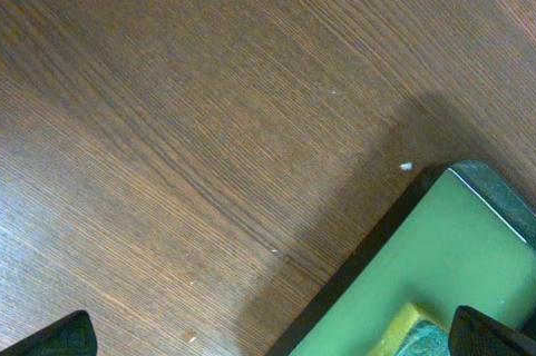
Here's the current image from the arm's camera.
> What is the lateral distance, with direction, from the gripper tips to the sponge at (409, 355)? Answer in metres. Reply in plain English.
Relative to the jaws, the side-to-side position of the sponge at (409, 355) is 0.110 m to the right.
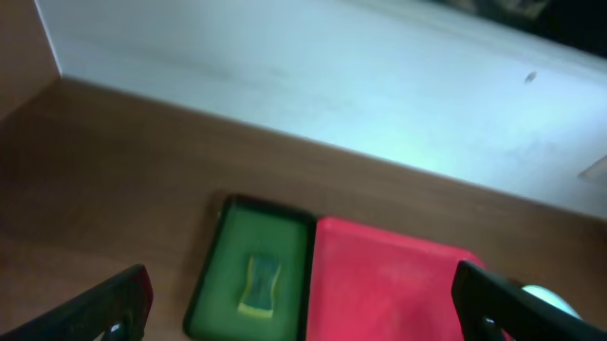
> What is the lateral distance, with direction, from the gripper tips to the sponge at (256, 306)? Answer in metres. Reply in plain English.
Relative to the jaws, the side-to-side position of the sponge at (256, 306) is 0.078 m to the left.
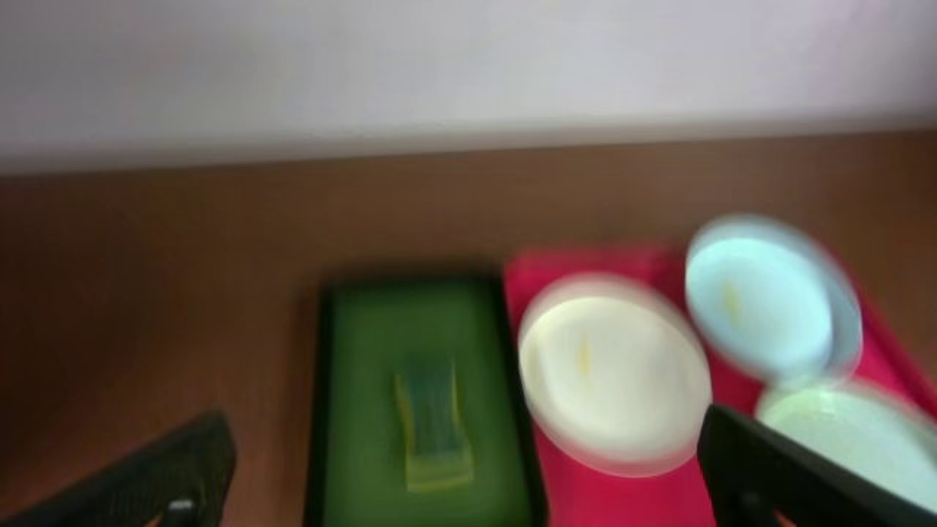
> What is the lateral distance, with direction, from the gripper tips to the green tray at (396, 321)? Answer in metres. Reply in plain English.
Relative to the jaws, the side-to-side position of the green tray at (396, 321) is 0.077 m to the left.
